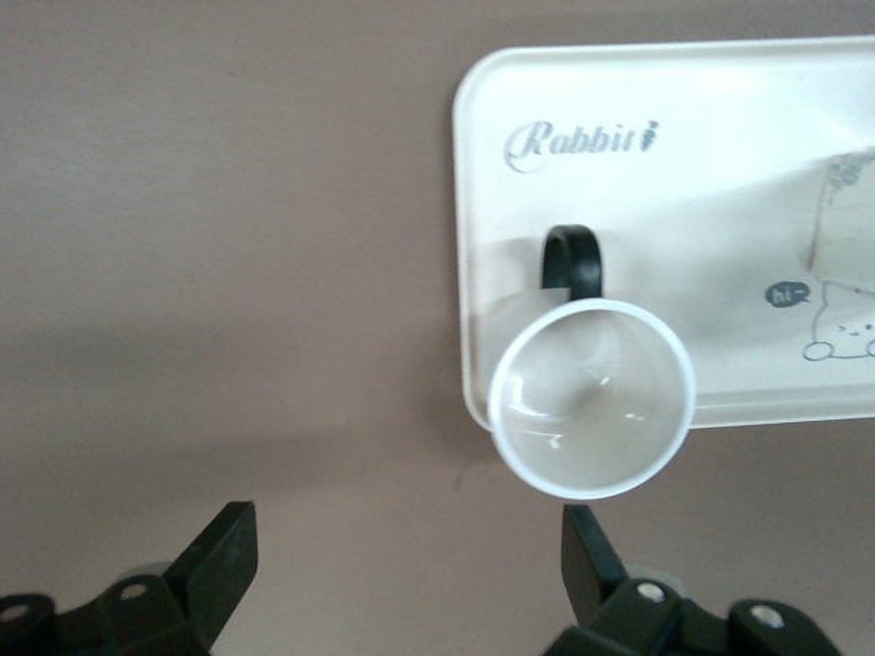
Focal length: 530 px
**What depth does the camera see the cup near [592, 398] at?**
33.0 centimetres

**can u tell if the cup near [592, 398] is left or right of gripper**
right

